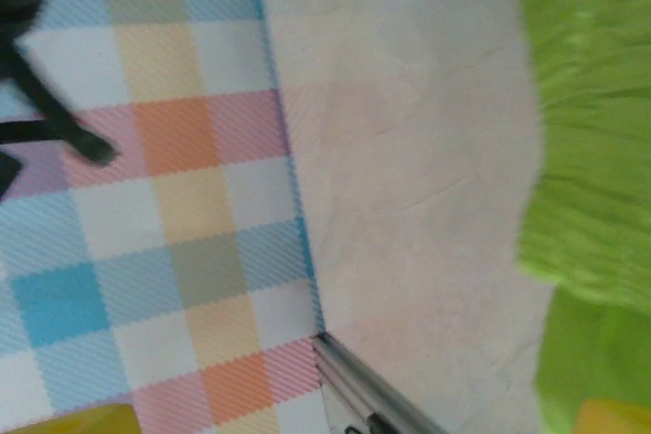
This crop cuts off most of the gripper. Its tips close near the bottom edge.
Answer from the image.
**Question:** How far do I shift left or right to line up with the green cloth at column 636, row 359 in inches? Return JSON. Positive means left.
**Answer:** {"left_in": -3.3}

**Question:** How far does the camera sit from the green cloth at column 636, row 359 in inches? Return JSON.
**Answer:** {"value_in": 5.0}

